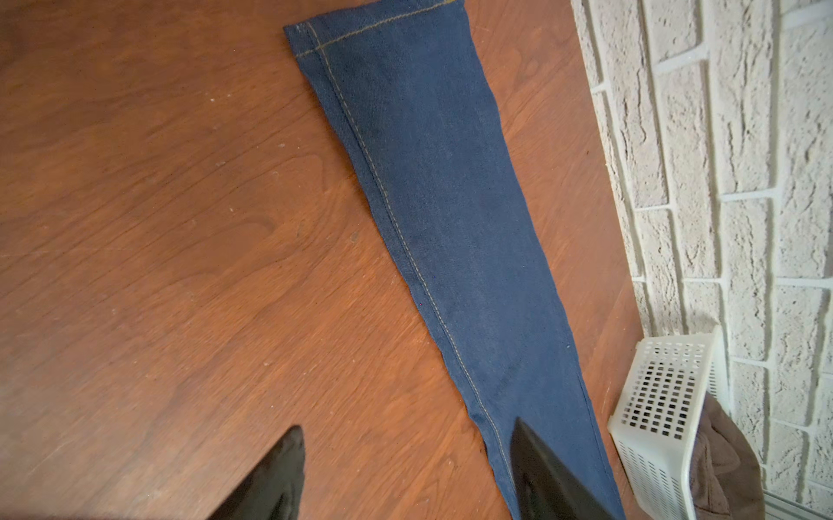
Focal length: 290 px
With this view, which vertical direction should the gripper go to line up with the stitched hem at (310, 27)?
=> up
Sideways direction to move the gripper toward the denim at (388, 63)?
=> left
In this image, should the gripper shift left or right to widen the gap between itself and the stitched hem at (310, 27)?
=> right
